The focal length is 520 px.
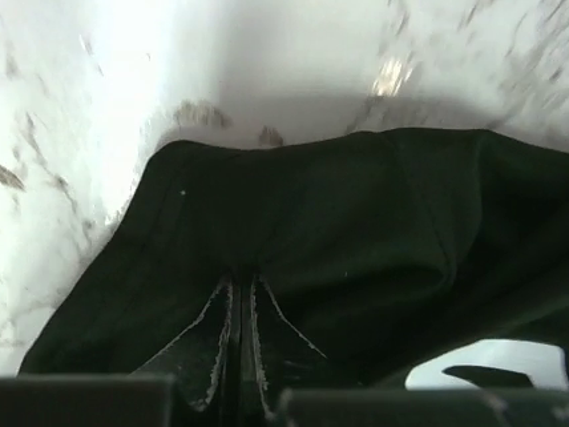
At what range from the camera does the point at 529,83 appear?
148 mm

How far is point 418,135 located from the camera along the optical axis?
15.0 centimetres

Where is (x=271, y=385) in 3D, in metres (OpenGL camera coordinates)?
(-0.002, -0.025, -0.074)

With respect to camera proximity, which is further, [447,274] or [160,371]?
[447,274]

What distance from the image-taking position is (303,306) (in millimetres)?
168

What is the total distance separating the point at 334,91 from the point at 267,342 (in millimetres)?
78

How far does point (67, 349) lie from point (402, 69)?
13.8cm

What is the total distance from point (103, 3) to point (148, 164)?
0.145ft

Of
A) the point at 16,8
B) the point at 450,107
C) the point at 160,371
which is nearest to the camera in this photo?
the point at 160,371

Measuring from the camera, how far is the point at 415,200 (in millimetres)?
151

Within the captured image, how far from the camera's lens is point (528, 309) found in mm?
160

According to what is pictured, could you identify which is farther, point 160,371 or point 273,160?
point 273,160

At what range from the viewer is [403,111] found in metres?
0.15

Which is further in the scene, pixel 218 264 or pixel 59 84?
pixel 218 264

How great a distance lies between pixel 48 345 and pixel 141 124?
0.09 m

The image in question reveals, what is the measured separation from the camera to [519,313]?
0.16 m

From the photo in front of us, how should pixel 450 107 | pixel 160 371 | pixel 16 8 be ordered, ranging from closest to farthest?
pixel 160 371
pixel 16 8
pixel 450 107

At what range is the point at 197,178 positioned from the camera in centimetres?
15.0

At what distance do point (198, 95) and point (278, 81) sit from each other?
22mm

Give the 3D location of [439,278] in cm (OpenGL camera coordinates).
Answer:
(4.6, -2.0, -16.0)

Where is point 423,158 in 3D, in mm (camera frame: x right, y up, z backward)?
(38, 15, -148)

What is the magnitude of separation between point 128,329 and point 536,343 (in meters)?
0.14

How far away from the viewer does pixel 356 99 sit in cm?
14.6
